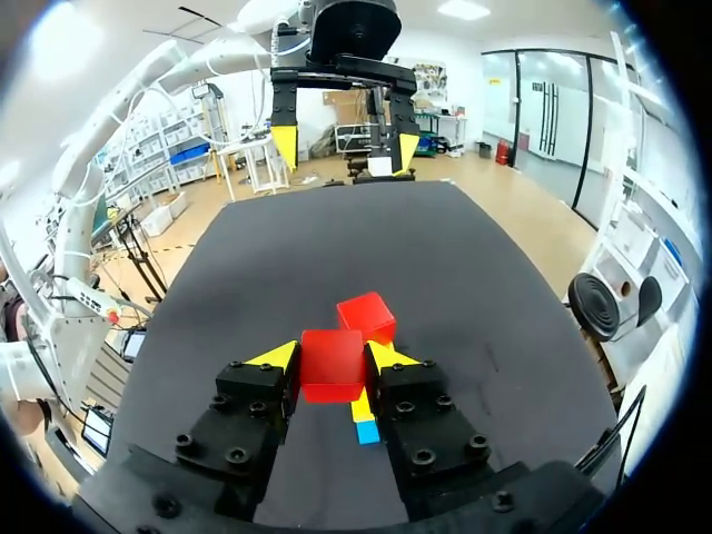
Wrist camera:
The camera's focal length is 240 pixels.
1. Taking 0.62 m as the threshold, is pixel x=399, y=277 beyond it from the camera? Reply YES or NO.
NO.
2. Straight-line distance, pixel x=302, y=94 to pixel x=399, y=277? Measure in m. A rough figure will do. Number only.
4.2
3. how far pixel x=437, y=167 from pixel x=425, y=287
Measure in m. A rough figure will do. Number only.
3.4
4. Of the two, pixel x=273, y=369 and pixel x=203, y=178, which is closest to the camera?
pixel x=273, y=369
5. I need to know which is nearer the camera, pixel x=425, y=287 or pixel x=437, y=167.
pixel x=425, y=287
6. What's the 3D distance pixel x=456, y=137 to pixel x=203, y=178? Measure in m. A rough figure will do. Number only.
5.0
